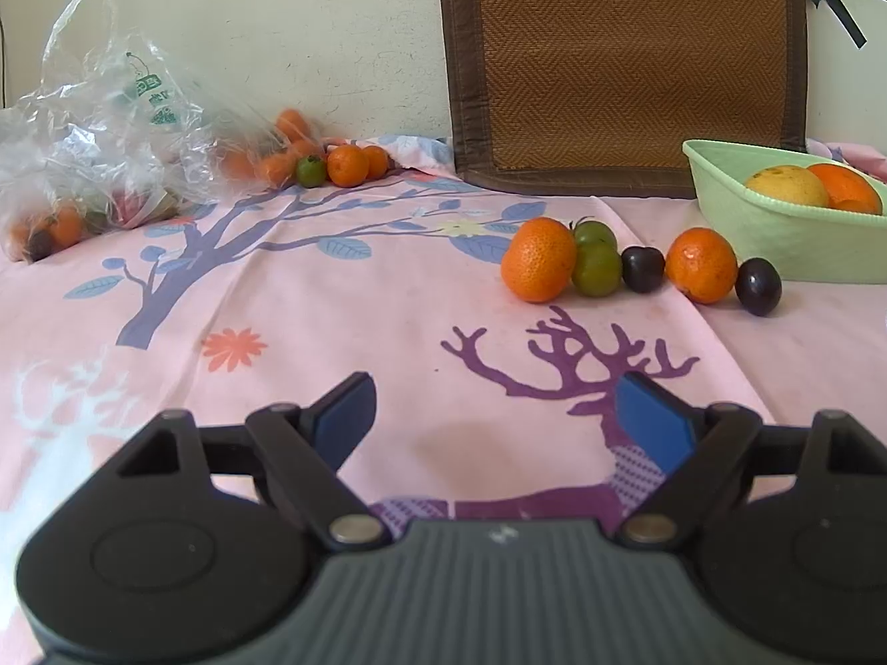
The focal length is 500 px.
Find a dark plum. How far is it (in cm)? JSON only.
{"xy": [643, 268], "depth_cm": 25.3}
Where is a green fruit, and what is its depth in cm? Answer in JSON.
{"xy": [310, 173], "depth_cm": 41.0}
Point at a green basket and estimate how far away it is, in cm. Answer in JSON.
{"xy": [825, 240], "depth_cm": 25.3}
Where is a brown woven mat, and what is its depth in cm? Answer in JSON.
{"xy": [625, 27], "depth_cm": 43.4}
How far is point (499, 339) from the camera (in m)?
0.22
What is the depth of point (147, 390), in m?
0.17
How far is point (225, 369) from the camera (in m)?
0.19
